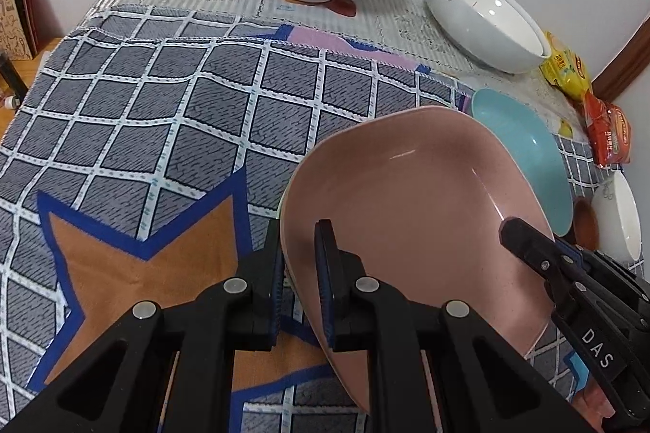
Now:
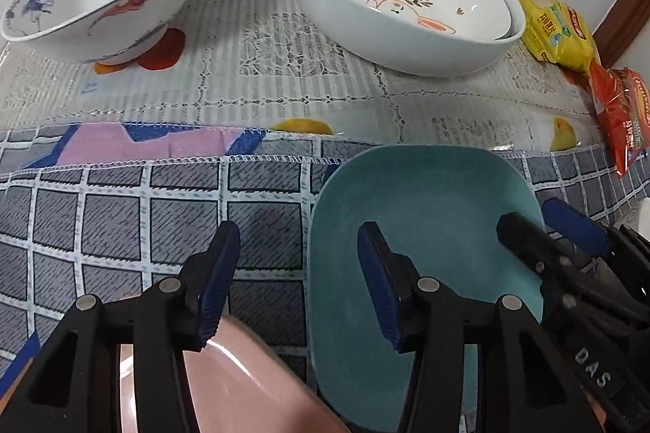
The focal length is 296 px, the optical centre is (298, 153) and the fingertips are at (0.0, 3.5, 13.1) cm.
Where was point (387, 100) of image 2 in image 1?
[477, 75]
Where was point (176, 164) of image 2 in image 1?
[392, 66]
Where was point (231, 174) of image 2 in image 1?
[420, 82]
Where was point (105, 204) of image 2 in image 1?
[346, 74]
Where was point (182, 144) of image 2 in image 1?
[390, 58]
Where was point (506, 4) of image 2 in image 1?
[539, 40]
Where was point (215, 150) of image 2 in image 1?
[410, 67]
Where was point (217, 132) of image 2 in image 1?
[405, 59]
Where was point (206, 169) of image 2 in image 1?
[408, 75]
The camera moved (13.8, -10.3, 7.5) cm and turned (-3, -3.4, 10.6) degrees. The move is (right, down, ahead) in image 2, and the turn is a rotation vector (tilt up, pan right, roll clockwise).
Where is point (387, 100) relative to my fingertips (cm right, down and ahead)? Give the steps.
Same point in image 1: (477, 75)
Lens distortion: too large to triangulate
Depth by eye ≈ 18.7 cm
Right of the camera ≈ 5.8 cm
Down from the camera ≈ -3.5 cm
From the fingertips = (right, down, depth) - fingertips = (5.8, -3.5, 18.7) - (0.0, 3.5, 13.1) = (5.8, -7.0, 5.6) cm
If I closed now, would that point be between the fingertips? no
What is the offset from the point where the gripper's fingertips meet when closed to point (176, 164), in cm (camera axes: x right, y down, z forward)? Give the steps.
Same point in image 1: (392, 66)
Lens distortion: small
With the camera's turn undone = (392, 66) rotated by (3, 3.4, -10.6) degrees = (394, 29)
Parallax in x = 394 - 176 = 218 px
Pixels from centre = 394 - 298 = 96 px
Depth = (focal length × move right - pixels from centre × move ahead) / parallax = (296 × 13.8 - 96 × 7.5) / 218 = (4084.8 - 720) / 218 = 3364.8 / 218 = 15.4 cm
Right of the camera ≈ -6.8 cm
Down from the camera ≈ 0.6 cm
From the fingertips = (right, down, depth) - fingertips = (-6.8, 0.6, 15.4) - (0.0, 3.5, 13.1) = (-6.8, -2.9, 2.3) cm
If I closed now, would that point be between the fingertips? no
